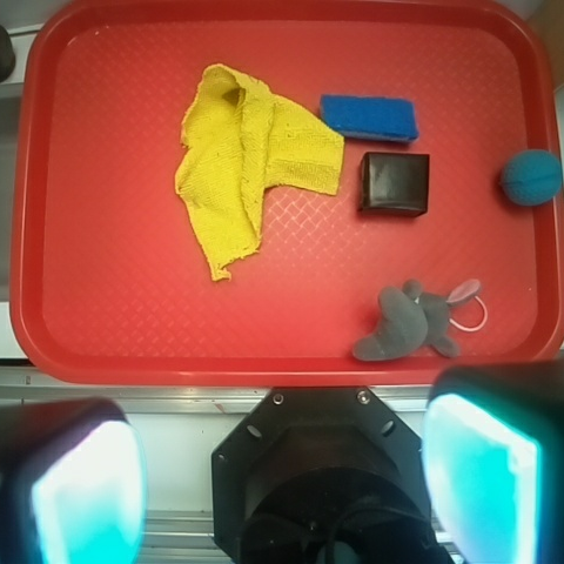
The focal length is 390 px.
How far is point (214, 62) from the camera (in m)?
0.303
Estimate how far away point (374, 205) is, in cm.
27.3
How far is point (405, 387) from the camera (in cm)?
29.0
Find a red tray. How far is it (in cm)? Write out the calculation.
Position in the image: (108, 342)
Edges: (15, 192), (499, 192)
Span in the image = 499 - 15 = 484 px
Actual span ≈ 37.2 cm
Distance from the camera = focal length · actual span / span in the image = 390 · 37.2 / 484 = 30.0 cm
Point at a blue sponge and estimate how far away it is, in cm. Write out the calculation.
Position in the image: (369, 116)
Edges: (321, 114), (414, 121)
Span in the image = √((414 - 321)² + (121 - 114)²) = 93 px
Actual span ≈ 7.0 cm
Distance from the camera = focal length · actual span / span in the image = 390 · 7.0 / 93 = 29.4 cm
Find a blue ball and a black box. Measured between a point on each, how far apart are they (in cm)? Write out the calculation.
Blue ball: pixel (532, 179), depth ≈ 26.4 cm
Black box: pixel (394, 183), depth ≈ 27.3 cm
Offset across the image ≈ 9.7 cm
Depth offset = 27.3 - 26.4 = 0.9 cm
Straight-line distance = √(offset across the image² + depth offset²) = √(9.7² + 0.9²) = 9.7 cm
